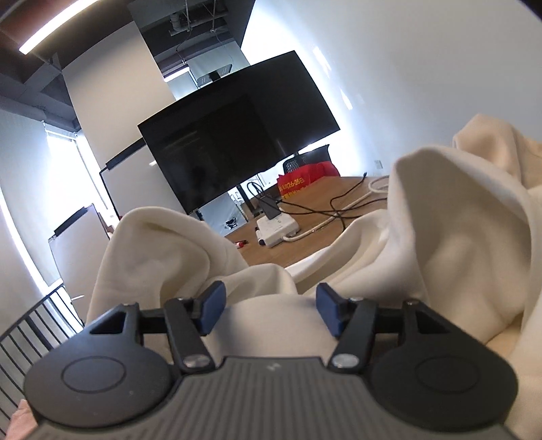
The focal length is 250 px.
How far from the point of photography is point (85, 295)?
1.509m
